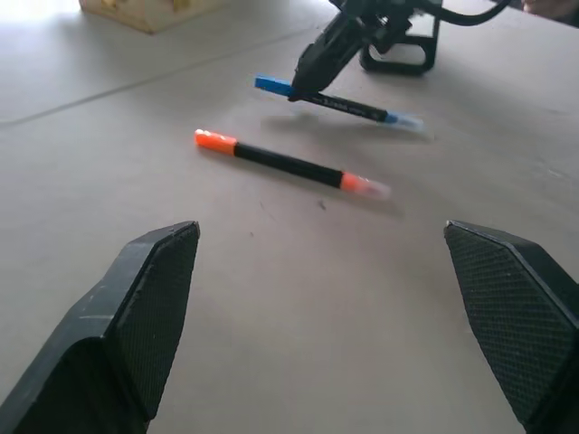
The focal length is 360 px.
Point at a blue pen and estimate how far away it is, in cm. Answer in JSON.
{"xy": [278, 86], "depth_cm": 28.9}
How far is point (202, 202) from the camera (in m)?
0.216
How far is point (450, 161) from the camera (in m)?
0.274
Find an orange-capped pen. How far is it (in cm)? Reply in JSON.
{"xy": [228, 145], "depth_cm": 24.9}
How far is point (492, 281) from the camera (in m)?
0.079
